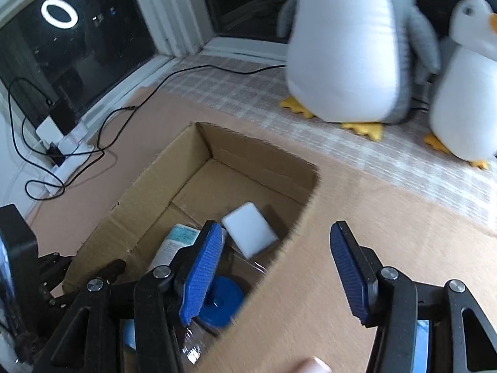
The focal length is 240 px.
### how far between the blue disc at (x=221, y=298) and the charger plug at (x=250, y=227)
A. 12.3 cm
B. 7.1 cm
B. 7.1 cm

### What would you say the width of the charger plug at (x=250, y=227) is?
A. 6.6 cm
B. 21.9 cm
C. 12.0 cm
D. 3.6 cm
D. 3.6 cm

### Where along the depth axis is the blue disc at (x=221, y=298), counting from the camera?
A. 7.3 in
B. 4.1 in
A. 7.3 in

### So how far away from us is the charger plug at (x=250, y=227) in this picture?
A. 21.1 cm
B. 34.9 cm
A. 21.1 cm

